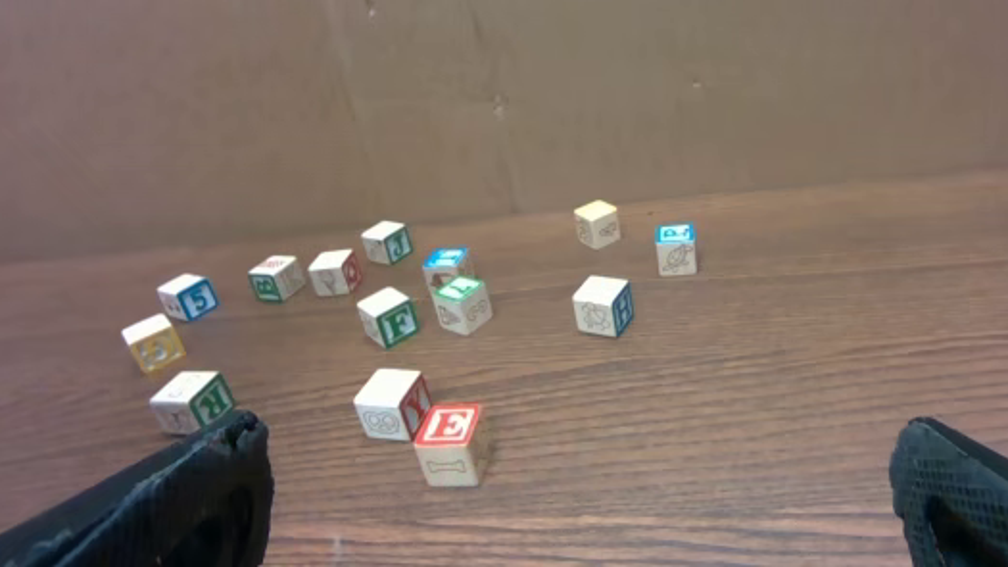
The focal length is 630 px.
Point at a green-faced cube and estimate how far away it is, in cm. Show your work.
Location: (384, 308)
Edges: (376, 292), (400, 340)
Apparent span = √((400 − 376)² + (340 − 292)²) = 54 px
Real span ≈ 4.0 cm
Depth = focal length × real span / apparent span = 630 × 4.0 / 54 = 46.7 cm
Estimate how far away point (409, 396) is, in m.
0.368
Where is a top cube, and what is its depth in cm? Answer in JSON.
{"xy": [598, 231], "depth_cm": 54.7}
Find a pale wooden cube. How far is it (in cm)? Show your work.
Location: (394, 396)
Edges: (392, 369), (392, 439)
Apparent span = 439 − 369 = 70 px
Real span ≈ 4.0 cm
Depth = focal length × real span / apparent span = 630 × 4.0 / 70 = 36.0 cm
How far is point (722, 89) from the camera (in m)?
0.574
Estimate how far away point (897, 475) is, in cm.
9.5
